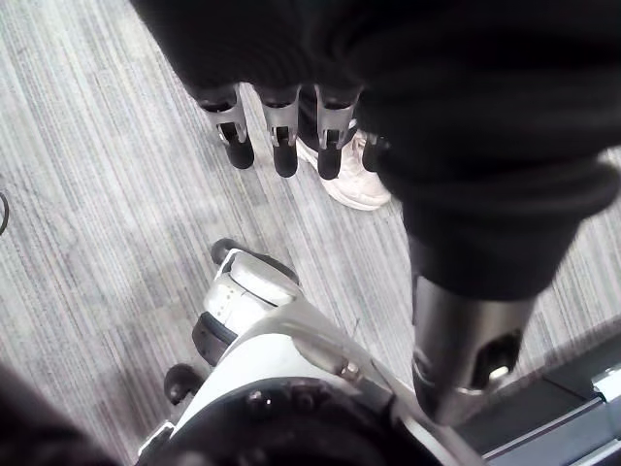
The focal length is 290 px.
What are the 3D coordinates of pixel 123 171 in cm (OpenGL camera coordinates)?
(-35.8, 12.8, -54.1)

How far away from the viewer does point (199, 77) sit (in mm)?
90

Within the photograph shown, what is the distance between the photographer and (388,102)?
0.194 feet

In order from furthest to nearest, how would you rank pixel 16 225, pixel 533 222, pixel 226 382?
1. pixel 16 225
2. pixel 226 382
3. pixel 533 222

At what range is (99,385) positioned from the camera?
54.1 centimetres

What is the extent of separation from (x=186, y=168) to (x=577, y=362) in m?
0.916

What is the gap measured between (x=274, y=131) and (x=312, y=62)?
0.105 m

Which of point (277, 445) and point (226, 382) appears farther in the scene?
point (226, 382)

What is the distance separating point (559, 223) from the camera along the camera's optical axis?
2.42 inches

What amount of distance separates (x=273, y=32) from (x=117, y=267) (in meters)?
0.605

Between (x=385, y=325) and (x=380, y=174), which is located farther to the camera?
(x=385, y=325)

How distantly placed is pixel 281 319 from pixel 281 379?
61 mm

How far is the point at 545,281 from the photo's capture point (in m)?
0.074

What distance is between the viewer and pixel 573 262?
674 mm

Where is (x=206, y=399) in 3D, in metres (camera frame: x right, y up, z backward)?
(-0.051, -0.072, -0.134)

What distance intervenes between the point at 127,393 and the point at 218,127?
23.81 inches

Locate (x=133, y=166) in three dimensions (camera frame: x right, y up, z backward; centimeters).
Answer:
(-34.2, 13.7, -54.3)

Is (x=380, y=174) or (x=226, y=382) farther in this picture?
(x=226, y=382)

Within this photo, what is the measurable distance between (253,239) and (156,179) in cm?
20.8

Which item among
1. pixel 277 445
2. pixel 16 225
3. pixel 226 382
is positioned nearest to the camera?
pixel 277 445

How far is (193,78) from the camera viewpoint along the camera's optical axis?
9.1 centimetres

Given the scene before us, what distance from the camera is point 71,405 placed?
0.535m

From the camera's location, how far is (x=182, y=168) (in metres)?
0.553
